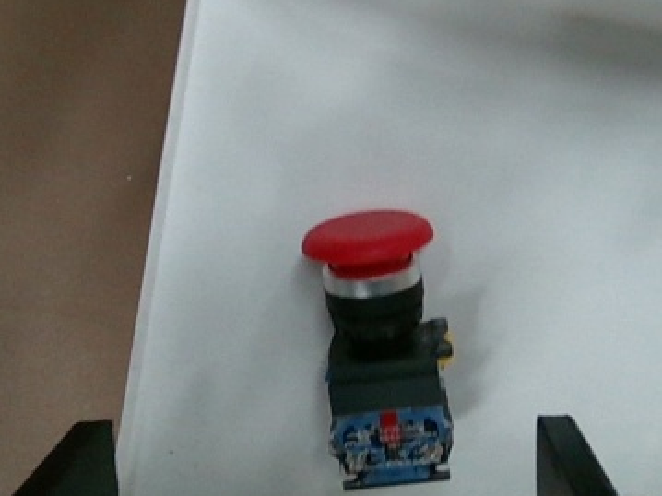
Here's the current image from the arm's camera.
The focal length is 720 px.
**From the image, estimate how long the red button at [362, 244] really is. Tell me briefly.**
Somewhere around 4.7 centimetres.

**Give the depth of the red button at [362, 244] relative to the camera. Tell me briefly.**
Estimated at 26.8 centimetres.

